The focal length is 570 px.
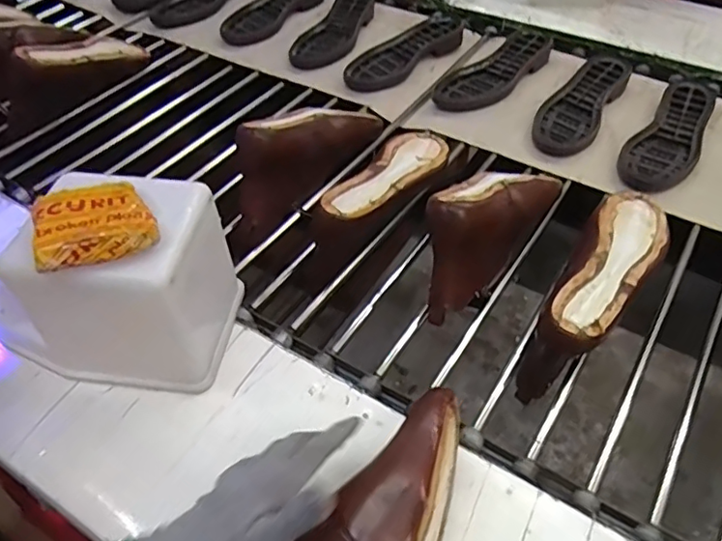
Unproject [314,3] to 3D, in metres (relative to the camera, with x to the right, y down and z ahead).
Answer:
(-0.100, -0.576, 1.234)

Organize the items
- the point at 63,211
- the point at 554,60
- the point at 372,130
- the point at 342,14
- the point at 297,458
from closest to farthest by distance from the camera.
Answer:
the point at 297,458, the point at 63,211, the point at 372,130, the point at 554,60, the point at 342,14

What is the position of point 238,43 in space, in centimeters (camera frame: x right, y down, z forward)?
(-24.5, -45.2, 114.2)

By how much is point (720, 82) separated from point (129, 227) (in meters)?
1.023

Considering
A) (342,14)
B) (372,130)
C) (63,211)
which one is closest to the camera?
(63,211)

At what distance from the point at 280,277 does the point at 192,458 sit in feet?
0.854

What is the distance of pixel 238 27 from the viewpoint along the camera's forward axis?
115.4cm

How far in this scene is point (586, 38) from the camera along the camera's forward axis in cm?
107.4

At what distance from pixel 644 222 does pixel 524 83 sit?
1.426 ft

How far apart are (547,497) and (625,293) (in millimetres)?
241

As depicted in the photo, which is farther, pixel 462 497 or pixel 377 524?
pixel 462 497

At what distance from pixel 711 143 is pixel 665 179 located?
15.4 cm

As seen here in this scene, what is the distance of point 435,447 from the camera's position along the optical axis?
44.1 cm

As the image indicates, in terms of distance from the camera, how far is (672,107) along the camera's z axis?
0.921 meters

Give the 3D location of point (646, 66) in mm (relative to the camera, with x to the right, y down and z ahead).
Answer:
(520, -373, 1043)

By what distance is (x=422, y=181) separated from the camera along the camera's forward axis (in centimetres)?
76.3

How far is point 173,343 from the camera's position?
0.518m

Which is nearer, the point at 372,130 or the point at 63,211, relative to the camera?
the point at 63,211

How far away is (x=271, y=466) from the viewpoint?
40.8 cm

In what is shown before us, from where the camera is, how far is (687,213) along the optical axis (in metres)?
0.787

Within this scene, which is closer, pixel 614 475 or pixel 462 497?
pixel 462 497

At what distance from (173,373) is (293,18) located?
35.26 inches

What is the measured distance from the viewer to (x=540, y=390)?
0.671m
